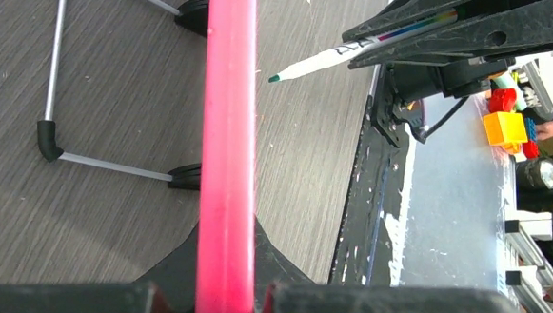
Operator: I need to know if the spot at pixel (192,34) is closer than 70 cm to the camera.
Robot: yes
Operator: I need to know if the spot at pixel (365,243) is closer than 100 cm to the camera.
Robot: yes
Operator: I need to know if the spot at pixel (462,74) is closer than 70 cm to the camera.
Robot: yes
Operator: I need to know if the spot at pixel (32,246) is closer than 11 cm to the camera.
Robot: no
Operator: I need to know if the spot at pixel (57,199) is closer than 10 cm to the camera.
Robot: no
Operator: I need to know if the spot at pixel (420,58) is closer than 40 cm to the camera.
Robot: yes
